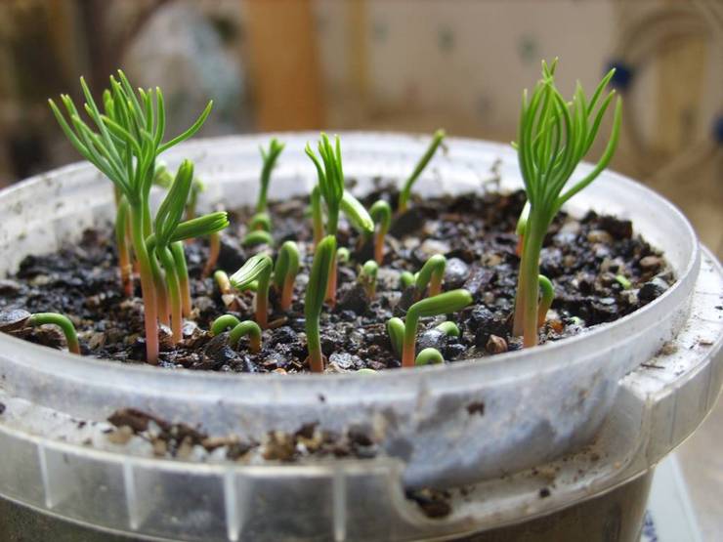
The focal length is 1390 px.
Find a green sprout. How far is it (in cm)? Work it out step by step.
Position in the image: (127, 161)
Edges: (112, 76), (156, 360)
Size in pixels = √((156 − 112)² + (360 − 76)²) = 287 px
True size ≈ 5.2 cm
Depth = focal length × true size ÷ size in pixels = 1390 × 5.2 ÷ 287 = 25.2 cm
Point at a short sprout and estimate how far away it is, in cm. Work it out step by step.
Position in the image: (262, 280)
Edges: (252, 256), (263, 328)
Size in pixels = √((263 − 252)² + (328 − 256)²) = 73 px
True size ≈ 1.3 cm
Depth = focal length × true size ÷ size in pixels = 1390 × 1.3 ÷ 73 = 24.8 cm
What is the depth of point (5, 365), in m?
0.23
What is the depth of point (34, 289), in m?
0.29
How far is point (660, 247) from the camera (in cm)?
29.0
